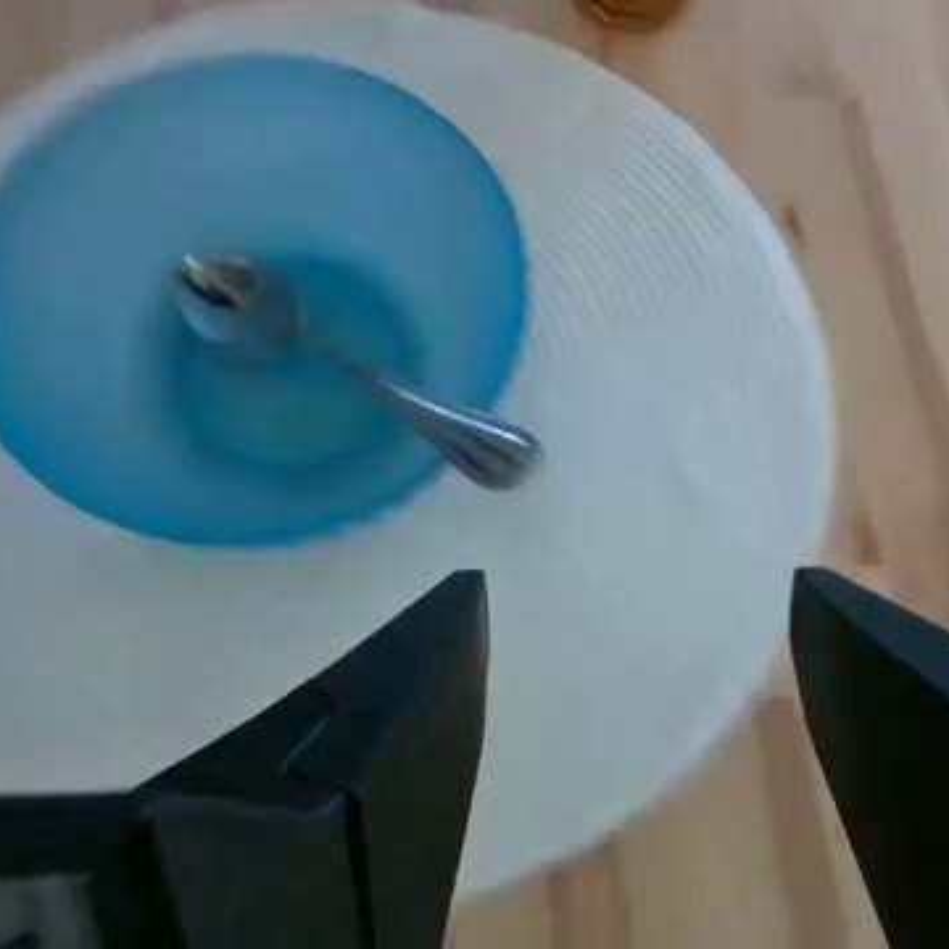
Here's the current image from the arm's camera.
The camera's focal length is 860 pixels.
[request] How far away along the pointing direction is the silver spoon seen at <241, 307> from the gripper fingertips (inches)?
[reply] Approximately 8.4in.
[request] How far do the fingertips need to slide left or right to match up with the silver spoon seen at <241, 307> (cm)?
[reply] Left 13.2cm.
